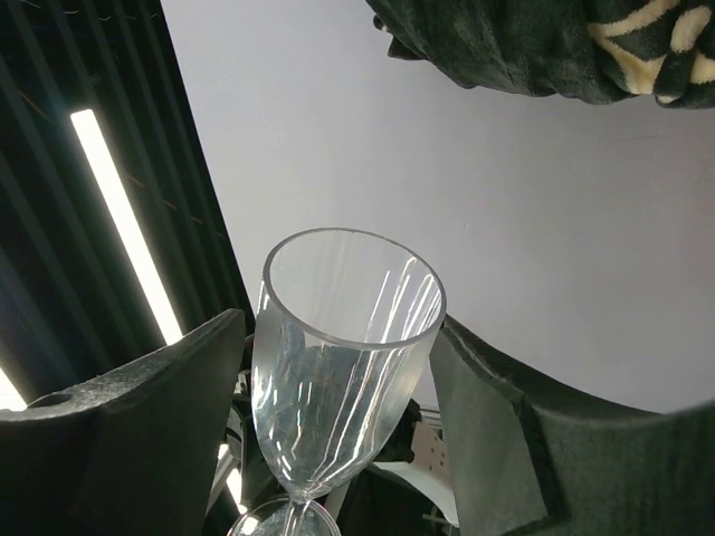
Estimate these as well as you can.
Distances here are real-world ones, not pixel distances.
Query: Please give distance of point (606, 198) from point (600, 82).
Result: 34.1 cm
Query: Which one is closer up, point (418, 94) or point (344, 381)?
Result: Point (344, 381)
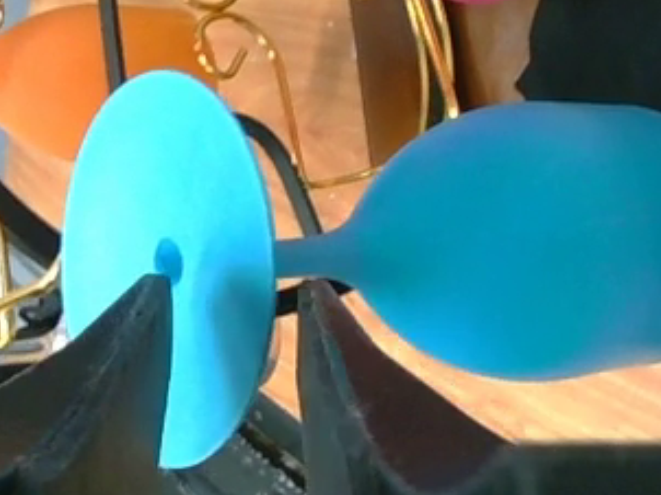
Query: Please give distance of point (176, 228) from point (447, 263).
Result: 7.9 cm
Query: Which one is closer up, point (364, 75) or point (447, 263)?
Result: Point (447, 263)
